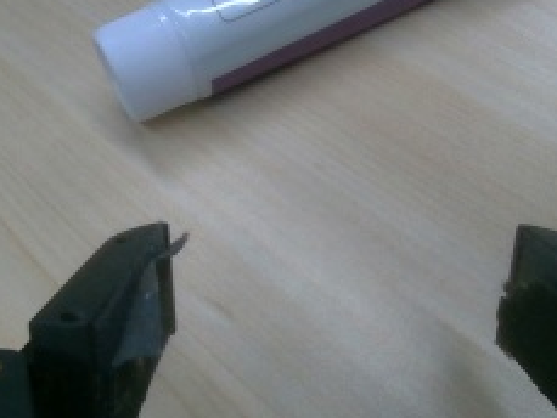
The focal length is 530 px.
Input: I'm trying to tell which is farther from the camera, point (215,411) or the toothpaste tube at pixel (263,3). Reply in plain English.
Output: It would be the toothpaste tube at pixel (263,3).
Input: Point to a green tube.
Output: I can't find the green tube in this picture.
